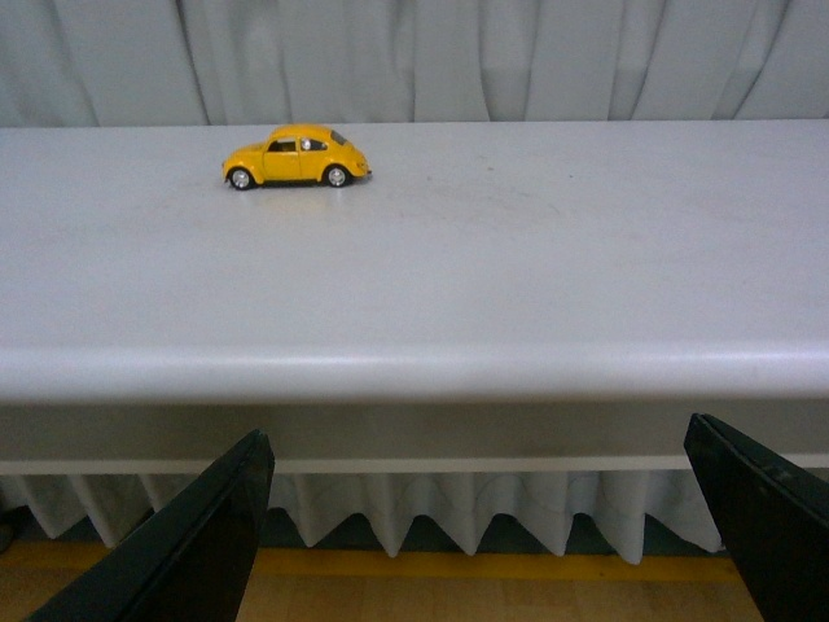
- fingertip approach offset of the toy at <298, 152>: 37.0 centimetres
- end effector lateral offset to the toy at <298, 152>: Left: 10.8 centimetres
